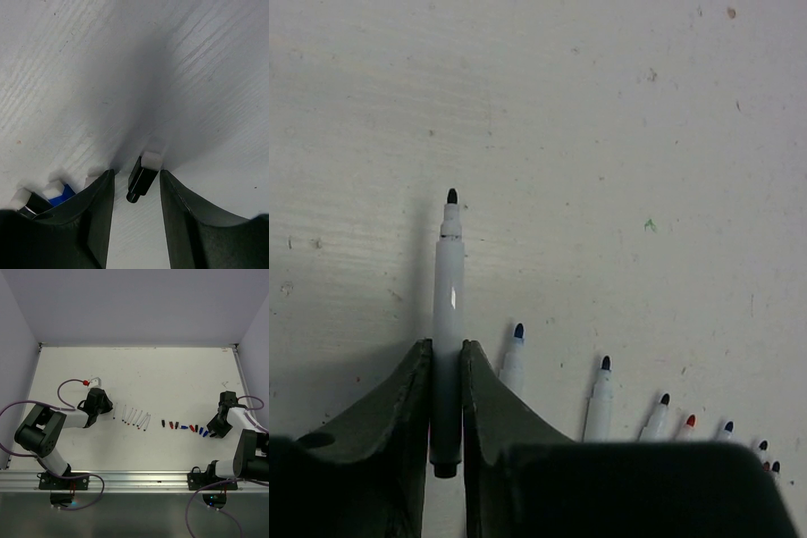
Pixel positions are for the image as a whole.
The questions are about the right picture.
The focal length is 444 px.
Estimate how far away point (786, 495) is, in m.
0.236
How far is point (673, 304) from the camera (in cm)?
20.2
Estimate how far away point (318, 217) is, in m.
0.139
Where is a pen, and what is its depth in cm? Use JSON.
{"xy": [447, 260], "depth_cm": 13.8}
